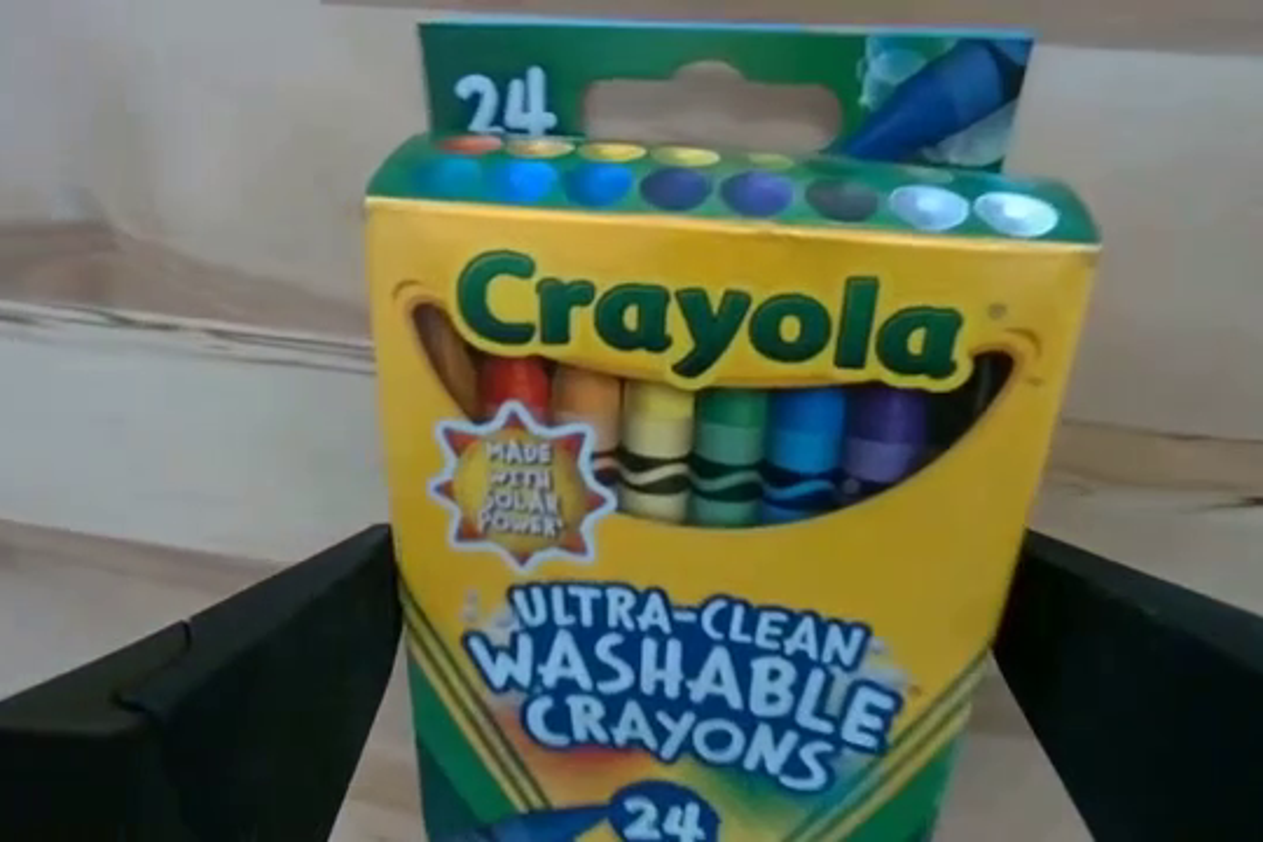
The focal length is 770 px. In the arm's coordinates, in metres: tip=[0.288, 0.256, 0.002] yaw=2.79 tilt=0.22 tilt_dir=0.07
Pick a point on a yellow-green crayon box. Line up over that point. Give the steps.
Yellow-green crayon box: pixel (730, 468)
Spot straight below the gripper: (700, 555)
Error right in the image ~ 0.004 m
Error up in the image ~ 0.023 m
Image right, in the arm's axes = (cos(yaw), sin(yaw)) = (cos(2.79), sin(2.79)) = (-0.939, 0.344)
Image up, in the arm's axes = (-sin(yaw), cos(yaw)) = (-0.344, -0.939)
Move = error right * image right + error up * image up = 0.004 * (-0.939, 0.344) + 0.023 * (-0.344, -0.939) = (-0.012, -0.020) m
Goal = tip + move = (0.288, 0.256) + (-0.012, -0.020) = (0.276, 0.236) m
Length of the move = sqrt((-0.012)**2 + (-0.020)**2) = 0.023 m
Already lined up (within 0.02 m)? 0.023 >= 0.02, so no
